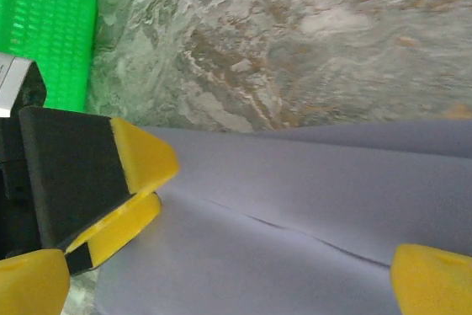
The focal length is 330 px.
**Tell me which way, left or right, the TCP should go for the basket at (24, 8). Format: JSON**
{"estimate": "left"}

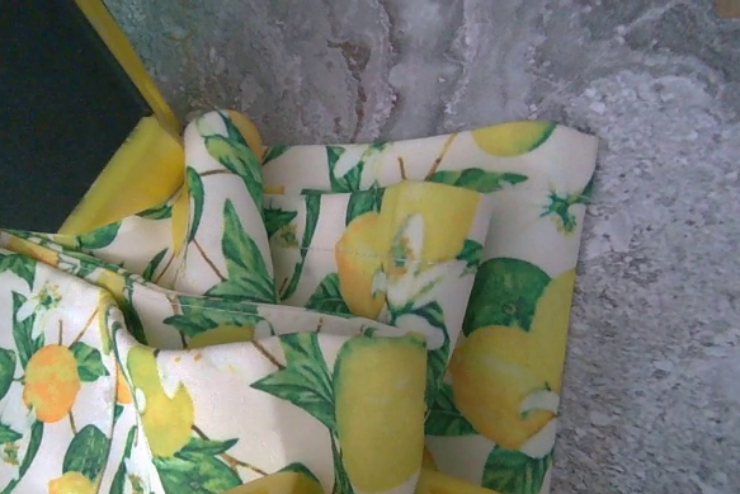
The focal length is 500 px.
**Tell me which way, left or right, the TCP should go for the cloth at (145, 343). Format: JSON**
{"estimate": "left"}

